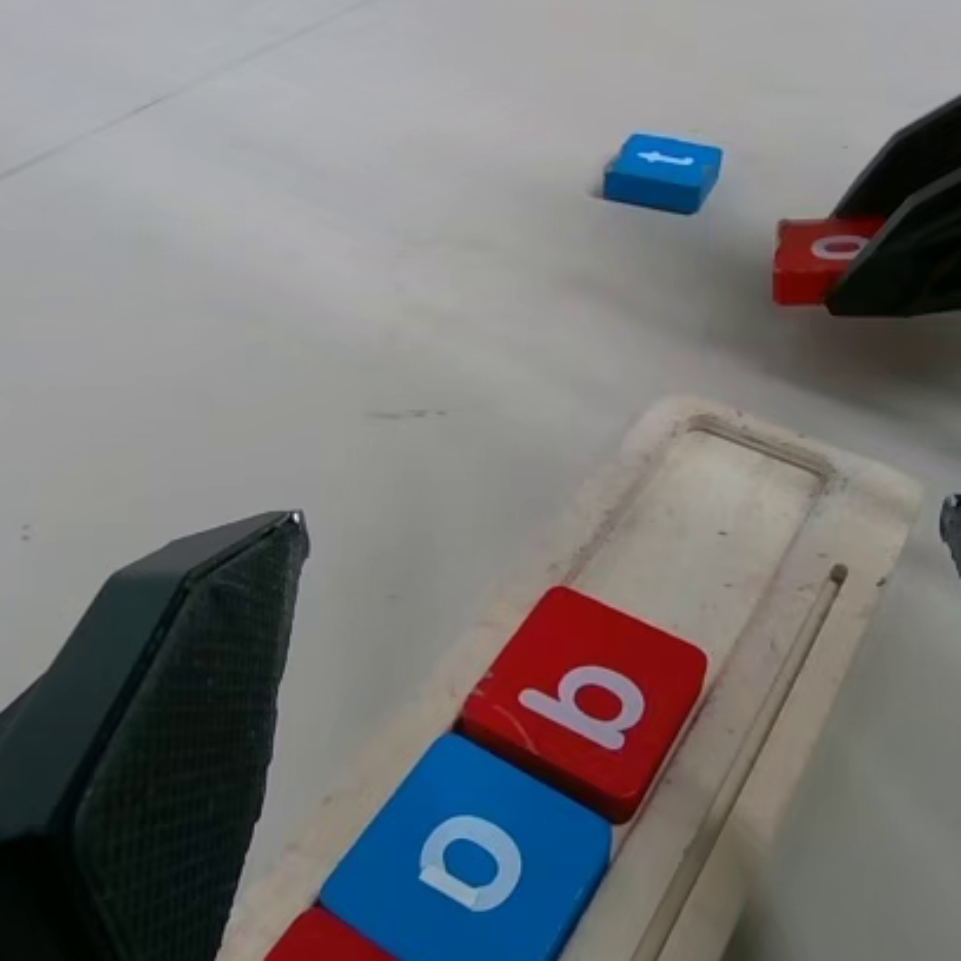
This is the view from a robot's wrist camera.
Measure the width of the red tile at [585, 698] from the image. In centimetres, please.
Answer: 3.1
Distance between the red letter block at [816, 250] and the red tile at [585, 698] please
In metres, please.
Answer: 0.133
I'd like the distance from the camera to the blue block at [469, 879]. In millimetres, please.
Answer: 124
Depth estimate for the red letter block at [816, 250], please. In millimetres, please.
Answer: 224
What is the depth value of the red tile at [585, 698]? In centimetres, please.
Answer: 14.7
